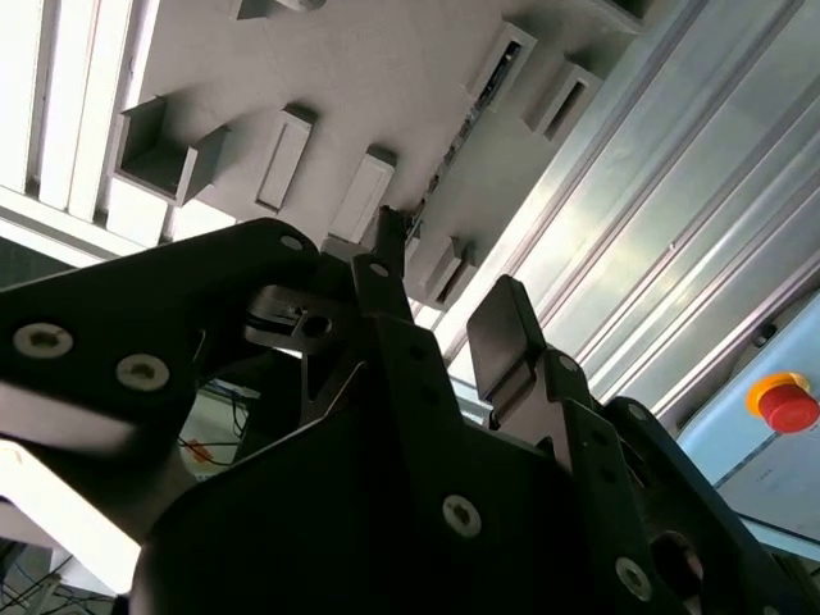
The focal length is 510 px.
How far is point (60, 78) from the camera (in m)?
0.266
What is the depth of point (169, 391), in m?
0.069
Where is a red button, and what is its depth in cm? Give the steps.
Position in the image: (789, 410)
Edge pixels: (775, 387), (802, 428)
Size in pixels = √((802 − 775)² + (428 − 387)²) = 49 px
Physical size ≈ 2.7 cm
Distance = focal length × physical size ÷ size in pixels = 510 × 2.7 ÷ 49 = 28.1 cm
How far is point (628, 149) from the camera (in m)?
0.273
